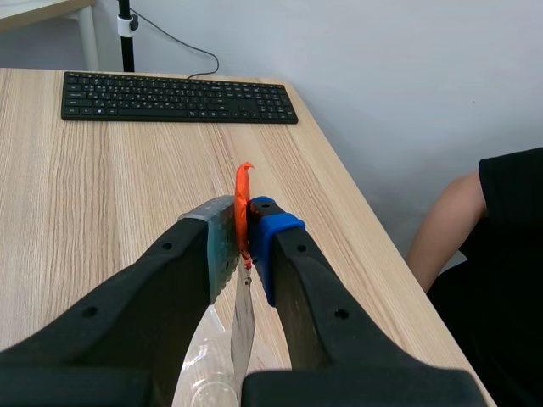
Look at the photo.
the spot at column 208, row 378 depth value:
14 inches
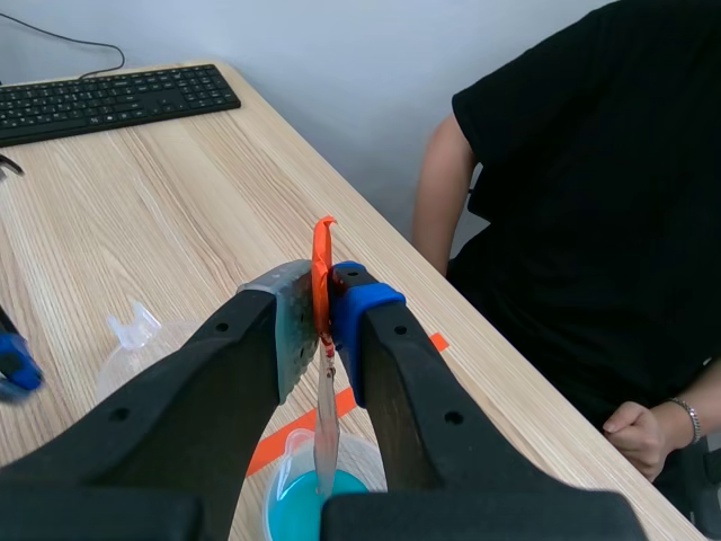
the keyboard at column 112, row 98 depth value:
25 inches
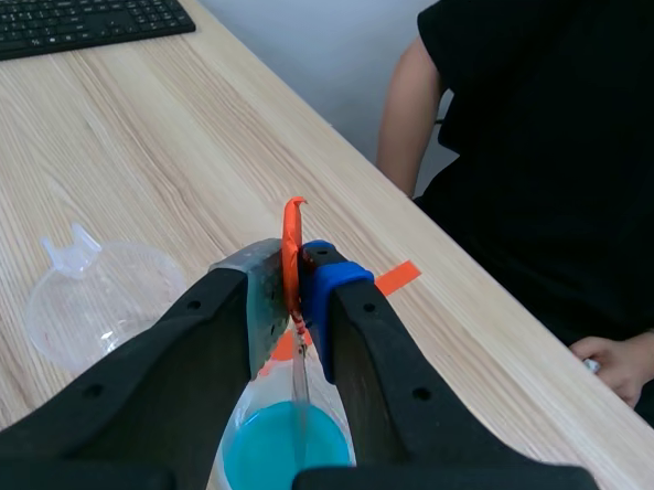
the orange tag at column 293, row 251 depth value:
5 inches
